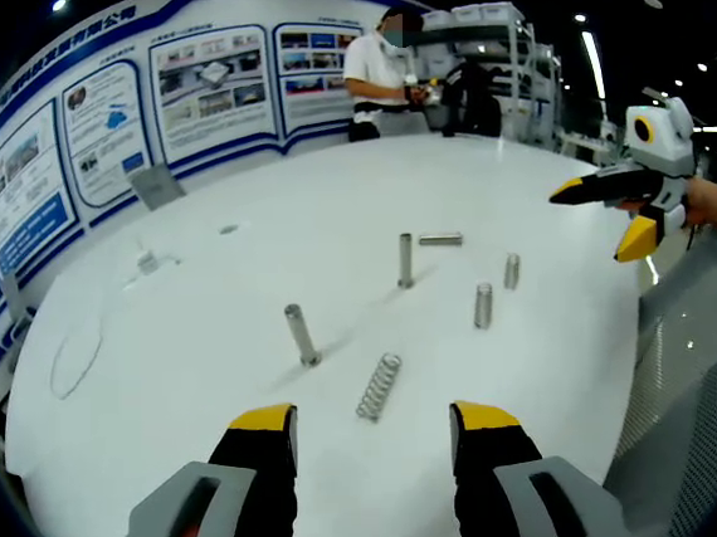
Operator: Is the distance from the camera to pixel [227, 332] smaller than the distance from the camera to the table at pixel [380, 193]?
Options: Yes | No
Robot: Yes
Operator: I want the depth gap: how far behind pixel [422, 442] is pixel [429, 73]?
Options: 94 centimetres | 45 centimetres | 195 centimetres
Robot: 195 centimetres
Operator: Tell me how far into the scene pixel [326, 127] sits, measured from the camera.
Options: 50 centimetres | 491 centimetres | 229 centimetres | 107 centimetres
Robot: 229 centimetres
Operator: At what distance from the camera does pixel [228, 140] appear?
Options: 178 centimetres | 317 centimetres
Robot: 178 centimetres
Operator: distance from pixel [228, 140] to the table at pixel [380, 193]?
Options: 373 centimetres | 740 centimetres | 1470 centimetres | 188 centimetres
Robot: 188 centimetres
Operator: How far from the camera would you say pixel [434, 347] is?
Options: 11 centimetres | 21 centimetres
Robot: 21 centimetres
